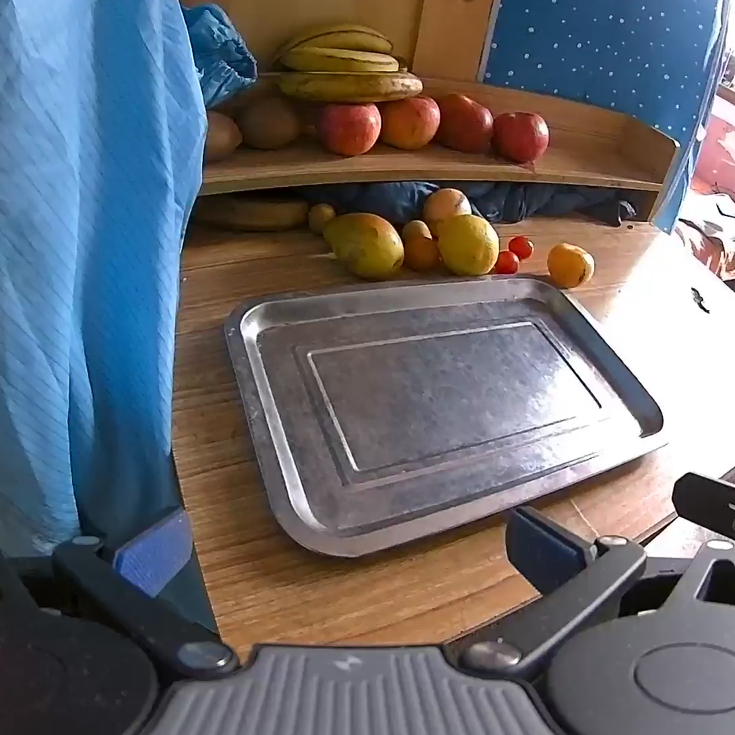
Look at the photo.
**Would a block dropped immediately to the image-right of the yellow lemon crowd the space between the yellow lemon and the shelf rest bananas?
(A) yes
(B) no**
B

**Treating the picture as a map oriented with south at the top, which is further south: the shelf rest bananas or the mango?
(A) the mango
(B) the shelf rest bananas**
B

**Going sideways from the left border of the picture to the yellow lemon, would the path cross the shelf rest bananas's horizontal position?
(A) yes
(B) no**
A

